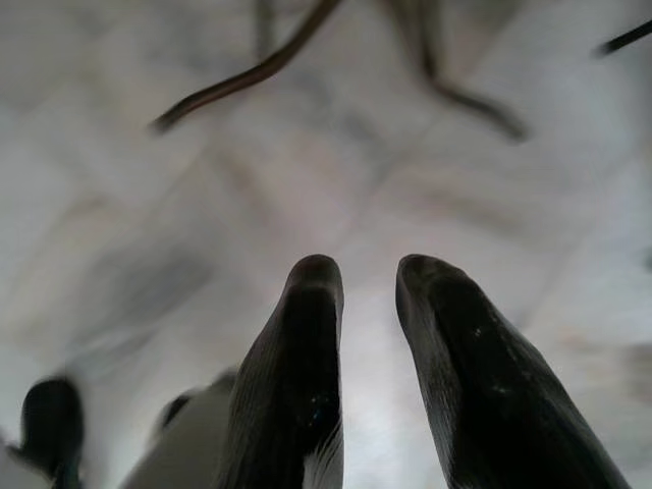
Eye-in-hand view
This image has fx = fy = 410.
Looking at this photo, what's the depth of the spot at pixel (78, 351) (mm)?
637 millimeters
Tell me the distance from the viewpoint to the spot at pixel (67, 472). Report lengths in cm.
52.0 centimeters
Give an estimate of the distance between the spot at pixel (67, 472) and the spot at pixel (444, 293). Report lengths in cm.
63.0 centimeters
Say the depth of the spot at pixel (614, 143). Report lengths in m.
0.785 meters
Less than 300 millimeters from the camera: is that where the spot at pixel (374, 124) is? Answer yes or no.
No
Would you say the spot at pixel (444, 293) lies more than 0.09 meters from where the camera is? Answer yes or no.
No
